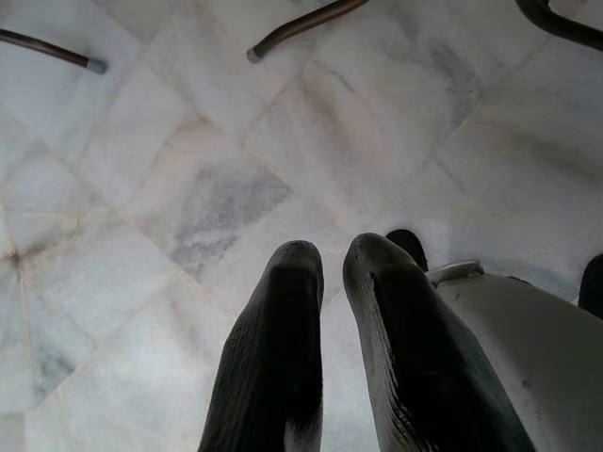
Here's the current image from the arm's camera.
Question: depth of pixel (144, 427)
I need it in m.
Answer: That's 0.755 meters.

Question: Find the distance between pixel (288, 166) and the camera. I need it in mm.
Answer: Estimated at 706 millimeters.

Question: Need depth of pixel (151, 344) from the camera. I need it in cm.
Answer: 75.4 centimeters from the camera.

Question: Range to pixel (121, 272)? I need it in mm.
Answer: It's about 767 millimeters away.

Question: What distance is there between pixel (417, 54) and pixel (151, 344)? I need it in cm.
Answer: About 74.0 centimeters apart.

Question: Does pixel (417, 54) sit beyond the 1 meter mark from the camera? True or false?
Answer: False

